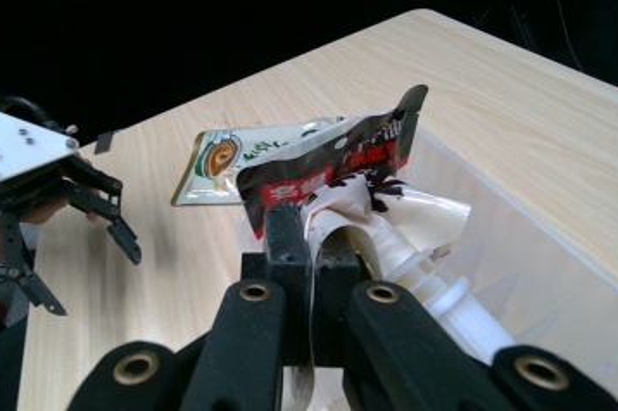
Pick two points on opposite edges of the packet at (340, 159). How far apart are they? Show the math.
Real span ≈ 11.4 cm
Edge pixels: (244, 205), (415, 125)
Apparent span = √((415 - 244)² + (205 - 125)²) = 189 px
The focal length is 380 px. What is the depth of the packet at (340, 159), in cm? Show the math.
Depth = focal length · real span / apparent span = 380 · 11.4 / 189 = 22.9 cm
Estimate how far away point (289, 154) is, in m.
0.19
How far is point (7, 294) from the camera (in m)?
1.22
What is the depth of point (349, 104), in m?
0.45
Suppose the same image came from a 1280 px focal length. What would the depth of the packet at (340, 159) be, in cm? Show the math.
Depth = focal length · real span / apparent span = 1280 · 11.4 / 189 = 77.2 cm
